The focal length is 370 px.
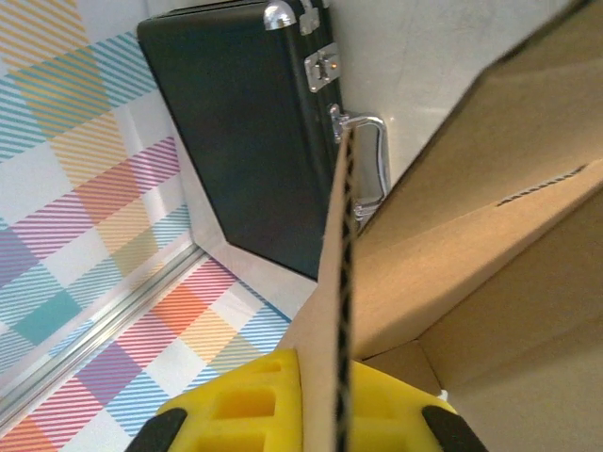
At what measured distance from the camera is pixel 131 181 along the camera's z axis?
585mm

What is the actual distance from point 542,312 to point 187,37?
0.331 metres

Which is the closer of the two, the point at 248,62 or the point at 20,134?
the point at 248,62

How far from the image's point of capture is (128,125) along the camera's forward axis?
1.706 ft

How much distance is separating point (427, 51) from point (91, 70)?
1.239 ft

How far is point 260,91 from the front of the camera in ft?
0.987

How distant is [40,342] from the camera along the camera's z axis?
63.4cm

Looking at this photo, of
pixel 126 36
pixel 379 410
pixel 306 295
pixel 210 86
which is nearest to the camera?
pixel 379 410

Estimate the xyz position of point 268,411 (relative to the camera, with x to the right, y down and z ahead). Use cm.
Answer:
(-0.6, 3.6, 7.2)

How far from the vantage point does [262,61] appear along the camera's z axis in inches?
10.99

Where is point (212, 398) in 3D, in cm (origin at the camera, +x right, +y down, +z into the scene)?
(-1.5, 3.1, 6.7)

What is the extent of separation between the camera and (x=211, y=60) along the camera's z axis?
1.037 feet

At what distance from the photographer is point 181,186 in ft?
2.284

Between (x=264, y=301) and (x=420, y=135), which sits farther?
(x=264, y=301)

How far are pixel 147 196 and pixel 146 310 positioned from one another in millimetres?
280

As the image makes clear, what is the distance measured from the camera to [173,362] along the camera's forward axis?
0.732m

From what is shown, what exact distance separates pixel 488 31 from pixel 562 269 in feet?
0.507
